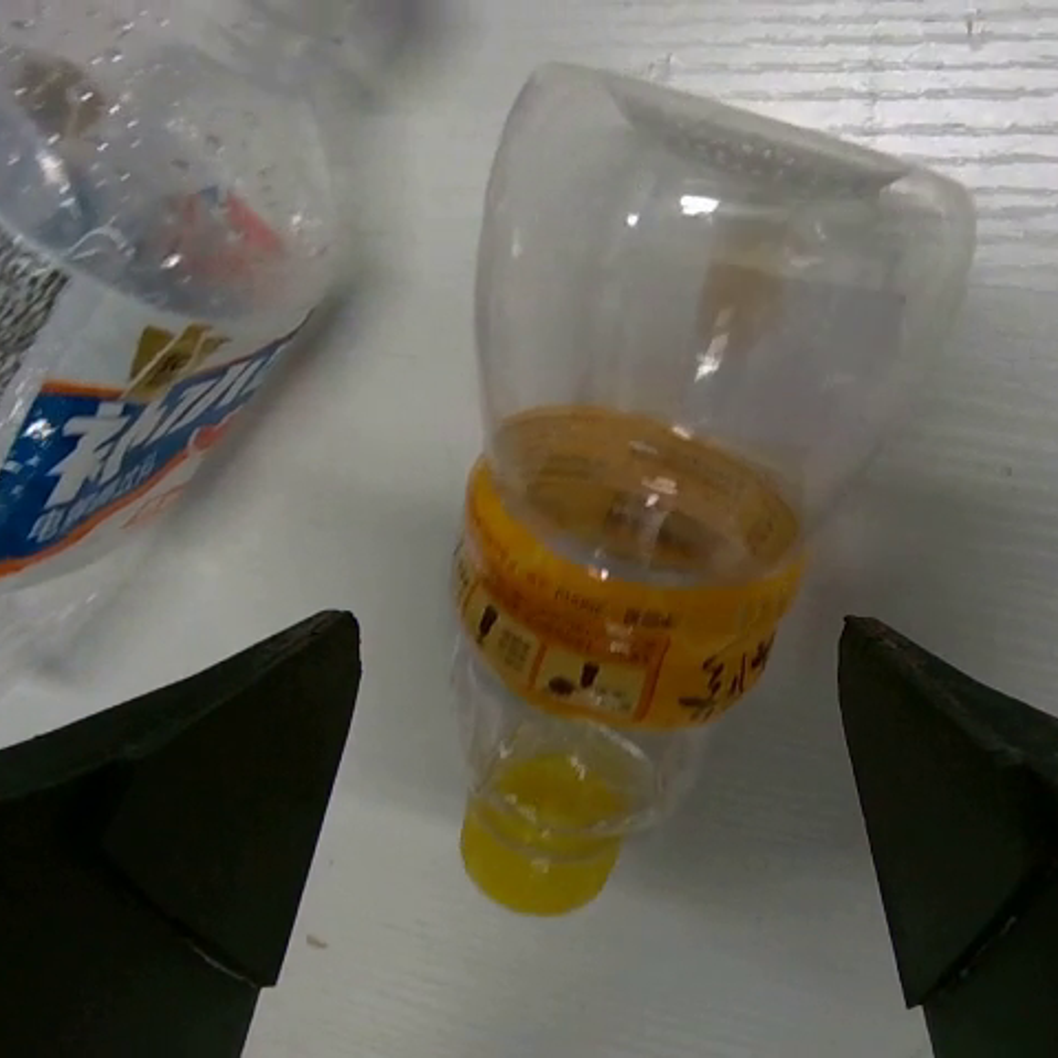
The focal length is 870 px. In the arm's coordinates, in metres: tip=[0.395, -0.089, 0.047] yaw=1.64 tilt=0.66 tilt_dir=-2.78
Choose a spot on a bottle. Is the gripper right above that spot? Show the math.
Bottle: at (717, 287)
Going straight down, the gripper lands at: (593, 634)
Gap right in the picture ~ 0.016 m
Gap up in the picture ~ 0.058 m
Picture right, in the arm's axes = (cos(yaw), sin(yaw)) = (cos(1.64), sin(1.64)) = (-0.069, 0.998)
Picture up, in the arm's axes = (-sin(yaw), cos(yaw)) = (-0.998, -0.069)
Move = gap right * picture right + gap up * picture up = 0.016 * (-0.069, 0.998) + 0.058 * (-0.998, -0.069) = (-0.059, 0.012) m
Goal = tip + move = (0.395, -0.089) + (-0.059, 0.012) = (0.336, -0.077) m
Distance to move = sqrt((-0.059)**2 + 0.012**2) = 0.060 m
Lined up (within 0.02 m)? 0.060 >= 0.02, so no
